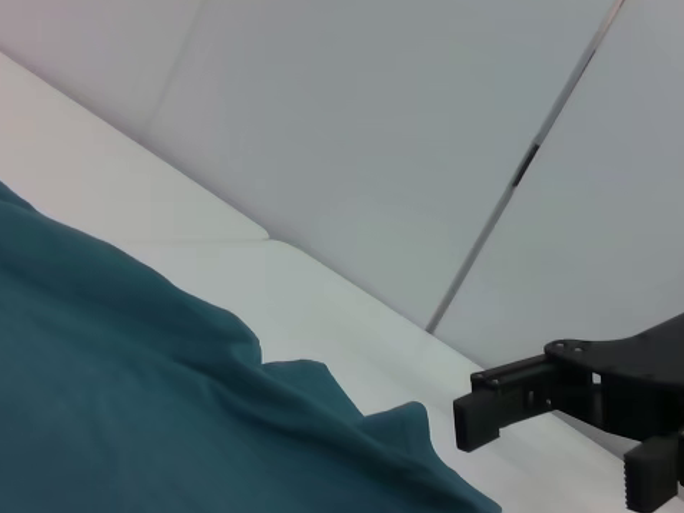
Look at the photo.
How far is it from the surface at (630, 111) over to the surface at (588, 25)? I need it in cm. 8.3 cm
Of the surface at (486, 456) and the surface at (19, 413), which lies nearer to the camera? the surface at (19, 413)
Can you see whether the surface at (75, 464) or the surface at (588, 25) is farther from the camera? the surface at (588, 25)
